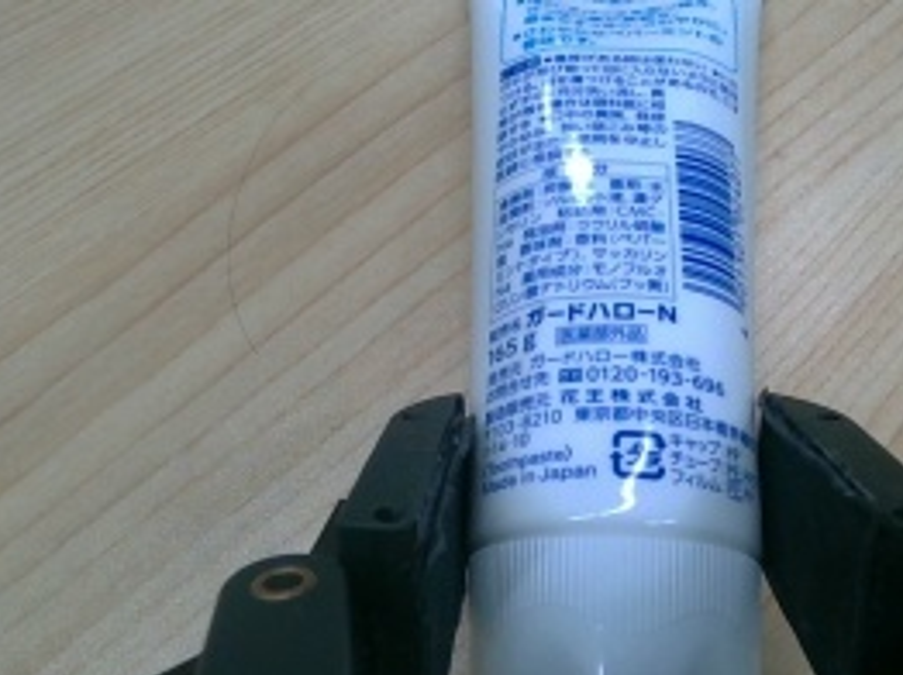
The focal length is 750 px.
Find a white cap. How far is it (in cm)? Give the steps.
Position in the image: (618, 618)
Edges: (473, 656), (759, 656)
Span in pixels = 759 − 473 = 286 px
Physical span ≈ 3.1 cm
Depth = focal length × physical span / span in pixels = 750 × 3.1 / 286 = 8.1 cm
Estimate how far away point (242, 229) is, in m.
0.144
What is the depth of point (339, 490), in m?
0.128
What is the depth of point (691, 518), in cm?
7.7
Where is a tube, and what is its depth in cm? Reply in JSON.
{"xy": [611, 532], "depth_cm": 7.6}
